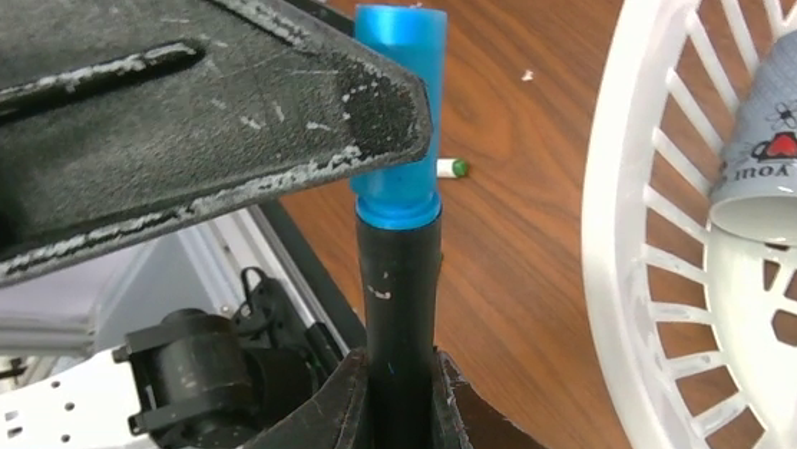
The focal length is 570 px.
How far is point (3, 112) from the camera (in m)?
0.081
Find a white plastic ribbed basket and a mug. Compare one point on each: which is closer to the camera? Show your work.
White plastic ribbed basket: at (747, 323), depth ≈ 29.0 cm
Mug: at (783, 191), depth ≈ 22.9 cm
Compare the depths: 22.9 < 29.0
Closer to the camera: mug
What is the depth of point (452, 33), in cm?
42.6
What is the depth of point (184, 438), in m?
0.346
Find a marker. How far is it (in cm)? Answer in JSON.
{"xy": [450, 168], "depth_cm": 40.5}
